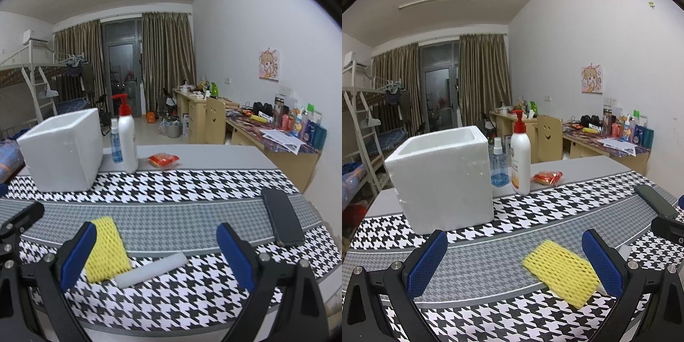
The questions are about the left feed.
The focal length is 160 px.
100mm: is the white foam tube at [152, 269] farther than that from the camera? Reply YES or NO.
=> YES
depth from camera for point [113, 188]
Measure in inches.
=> 14.1in
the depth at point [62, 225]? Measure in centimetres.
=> 25.1cm
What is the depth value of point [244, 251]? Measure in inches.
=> 3.0in
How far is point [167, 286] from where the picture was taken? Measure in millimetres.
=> 180mm
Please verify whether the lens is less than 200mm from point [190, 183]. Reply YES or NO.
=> NO
